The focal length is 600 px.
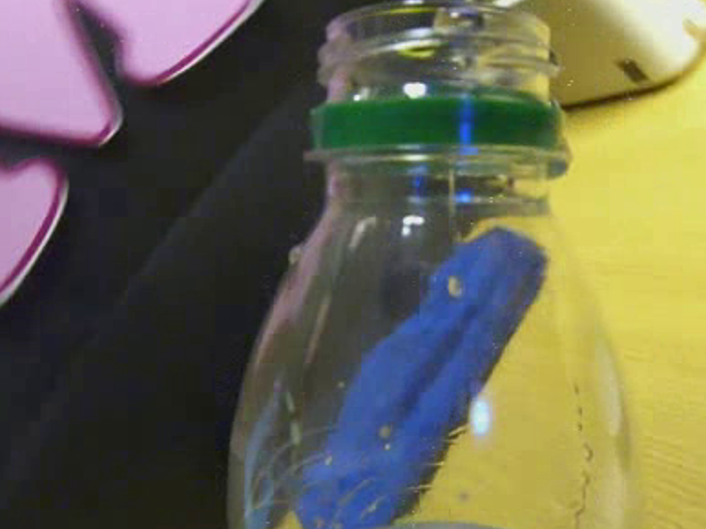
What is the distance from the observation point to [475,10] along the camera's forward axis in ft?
0.24

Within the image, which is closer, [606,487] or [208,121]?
[606,487]

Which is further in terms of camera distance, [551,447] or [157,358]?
[157,358]

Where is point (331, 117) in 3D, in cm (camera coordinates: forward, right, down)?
(7.9, -0.3, -2.3)

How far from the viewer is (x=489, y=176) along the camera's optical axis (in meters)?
0.07

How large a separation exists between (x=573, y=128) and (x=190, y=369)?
483 mm

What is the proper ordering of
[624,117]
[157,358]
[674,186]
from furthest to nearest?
[624,117] > [157,358] > [674,186]

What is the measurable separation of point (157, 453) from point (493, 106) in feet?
1.55

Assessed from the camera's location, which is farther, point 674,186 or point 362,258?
point 674,186

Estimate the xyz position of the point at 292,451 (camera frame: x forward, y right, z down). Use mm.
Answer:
(74, -9, 28)

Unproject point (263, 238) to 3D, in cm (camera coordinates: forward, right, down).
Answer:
(49.3, -7.6, -2.6)

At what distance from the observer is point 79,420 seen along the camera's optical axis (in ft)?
1.38

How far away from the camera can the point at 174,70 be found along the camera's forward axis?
0.43 m

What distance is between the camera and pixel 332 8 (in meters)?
0.50

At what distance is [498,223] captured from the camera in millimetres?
74

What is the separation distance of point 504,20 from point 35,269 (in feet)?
1.36

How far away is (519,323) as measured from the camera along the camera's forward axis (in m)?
0.07

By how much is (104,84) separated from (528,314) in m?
0.43

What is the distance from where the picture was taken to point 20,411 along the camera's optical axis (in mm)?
393

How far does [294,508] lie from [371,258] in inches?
1.58

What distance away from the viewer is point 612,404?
0.243ft

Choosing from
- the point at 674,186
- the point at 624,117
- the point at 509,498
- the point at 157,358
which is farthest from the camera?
the point at 624,117

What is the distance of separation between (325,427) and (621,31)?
0.51 metres
